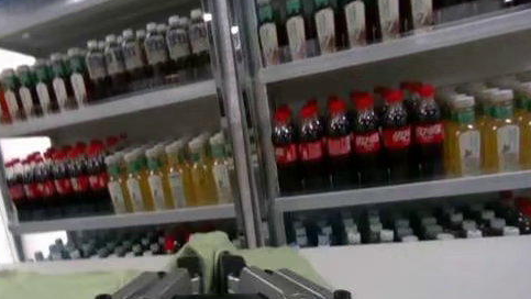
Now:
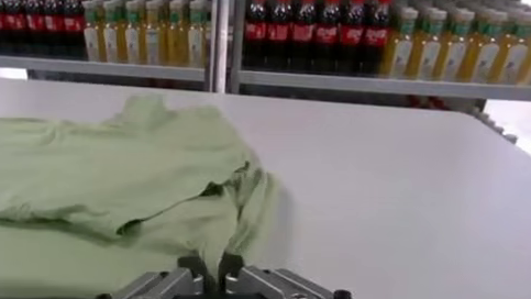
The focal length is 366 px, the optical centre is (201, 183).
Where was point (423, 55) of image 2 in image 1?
[500, 142]
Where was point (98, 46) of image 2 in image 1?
[123, 198]
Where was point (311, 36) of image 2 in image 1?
[350, 148]
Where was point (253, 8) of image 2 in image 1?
[277, 131]
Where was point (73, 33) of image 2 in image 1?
[98, 190]
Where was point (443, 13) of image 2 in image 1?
[508, 92]
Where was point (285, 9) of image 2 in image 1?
[313, 125]
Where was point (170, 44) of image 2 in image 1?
[196, 184]
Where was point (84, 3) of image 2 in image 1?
[106, 159]
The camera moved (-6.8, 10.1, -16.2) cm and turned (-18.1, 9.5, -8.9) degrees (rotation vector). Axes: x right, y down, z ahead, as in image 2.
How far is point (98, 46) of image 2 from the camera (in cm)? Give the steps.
In image 1: (123, 198)
Lens distortion: small
Without the rotation = (123, 198) rotated by (18.1, -9.5, 8.9) degrees = (59, 59)
Parallax in x = 59 - 98 = -39 px
Pixels from centre = 59 - 201 = -142 px
Depth = (focal length * move right - pixels from centre * move ahead) / parallax = (366 * (-6.8) - (-142) * (-16.2)) / (-39) = (-2488.8 - 2300.4) / (-39) = -4789.2 / (-39) = 122.8 cm
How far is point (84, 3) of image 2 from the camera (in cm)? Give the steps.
In image 1: (106, 159)
Lens distortion: small
Without the rotation = (106, 159) rotated by (18.1, -9.5, 8.9) degrees = (42, 8)
Parallax in x = 42 - 84 = -42 px
Pixels from centre = 42 - 201 = -159 px
Depth = (focal length * move right - pixels from centre * move ahead) / parallax = (366 * (-6.8) - (-159) * (-16.2)) / (-42) = (-2488.8 - 2575.8) / (-42) = -5064.6 / (-42) = 120.6 cm
